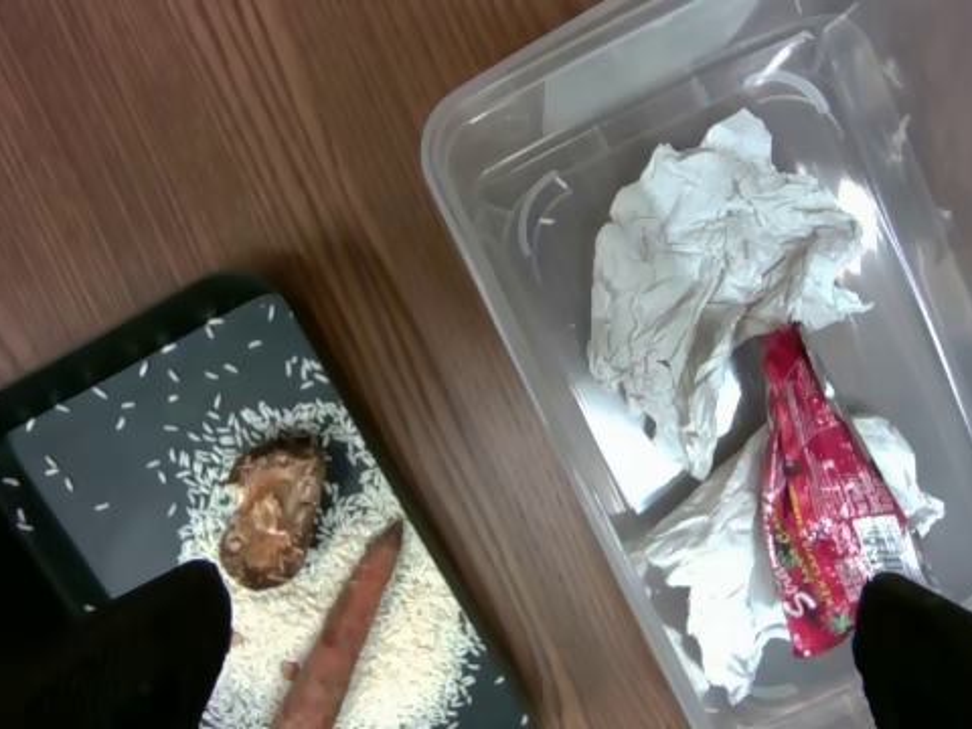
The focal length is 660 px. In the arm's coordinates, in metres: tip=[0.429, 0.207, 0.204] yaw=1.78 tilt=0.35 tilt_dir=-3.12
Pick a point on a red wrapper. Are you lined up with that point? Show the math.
Red wrapper: pixel (833, 515)
Where the gripper would land: (511, 387)
Gap right in the image ≈ 0.133 m
Gap up in the image ≈ -0.048 m
Image right, in the arm's axes = (cos(yaw), sin(yaw)) = (cos(1.78), sin(1.78)) = (-0.208, 0.978)
Image up, in the arm's axes = (-sin(yaw), cos(yaw)) = (-0.978, -0.208)
Move = gap right × image right + gap up × image up = 0.133 × (-0.208, 0.978) + (-0.048) × (-0.978, -0.208) = (0.019, 0.140) m
New position = tip + move = (0.429, 0.207) + (0.019, 0.140) = (0.448, 0.347) m
Length of the move = √(0.019² + 0.140²) = 0.141 m
Lined up (within 0.02 m)? 0.141 ≥ 0.02, so no
